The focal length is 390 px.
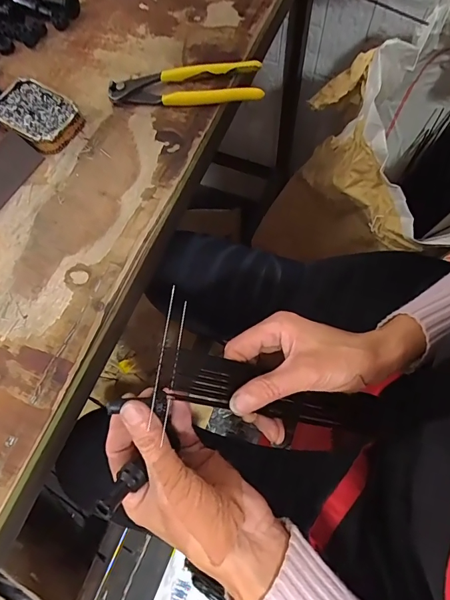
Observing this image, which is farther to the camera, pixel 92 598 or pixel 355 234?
pixel 92 598

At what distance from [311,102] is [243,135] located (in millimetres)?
426

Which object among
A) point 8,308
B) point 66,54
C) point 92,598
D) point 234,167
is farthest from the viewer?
point 234,167

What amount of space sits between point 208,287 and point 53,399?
19.6 centimetres

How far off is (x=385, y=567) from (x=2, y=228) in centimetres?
48.4

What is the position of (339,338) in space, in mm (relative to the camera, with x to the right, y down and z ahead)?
(87, 30, 296)

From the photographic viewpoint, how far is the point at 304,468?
48.6 centimetres

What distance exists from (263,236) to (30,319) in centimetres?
50.2

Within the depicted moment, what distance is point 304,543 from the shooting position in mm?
261

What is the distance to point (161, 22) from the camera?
46.4 centimetres

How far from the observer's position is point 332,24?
0.64 m

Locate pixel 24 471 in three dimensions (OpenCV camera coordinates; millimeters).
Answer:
(-158, 136, 306)

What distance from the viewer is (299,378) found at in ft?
0.92

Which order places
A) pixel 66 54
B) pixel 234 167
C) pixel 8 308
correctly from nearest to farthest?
pixel 8 308 → pixel 66 54 → pixel 234 167

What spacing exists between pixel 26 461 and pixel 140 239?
210 millimetres

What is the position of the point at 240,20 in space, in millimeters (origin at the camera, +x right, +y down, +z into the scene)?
(18, -322, 447)

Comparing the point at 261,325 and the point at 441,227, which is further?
the point at 441,227

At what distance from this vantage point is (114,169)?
1.306 ft

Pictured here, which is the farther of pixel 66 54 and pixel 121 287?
pixel 66 54

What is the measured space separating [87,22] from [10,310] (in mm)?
364

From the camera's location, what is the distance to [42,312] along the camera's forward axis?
348 millimetres

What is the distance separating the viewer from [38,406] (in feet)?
1.04

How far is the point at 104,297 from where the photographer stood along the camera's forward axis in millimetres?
350
